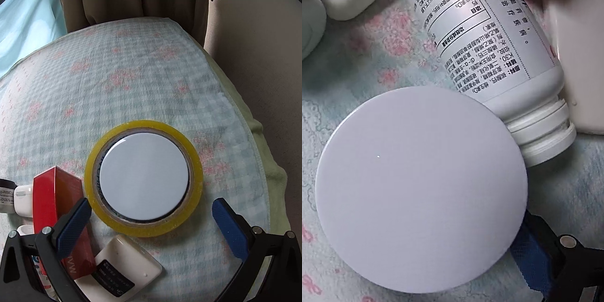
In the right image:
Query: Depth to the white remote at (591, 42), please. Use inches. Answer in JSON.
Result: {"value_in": 5}
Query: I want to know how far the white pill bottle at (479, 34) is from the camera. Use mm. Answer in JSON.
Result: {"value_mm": 84}
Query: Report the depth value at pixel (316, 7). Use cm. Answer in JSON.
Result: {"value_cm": 9}
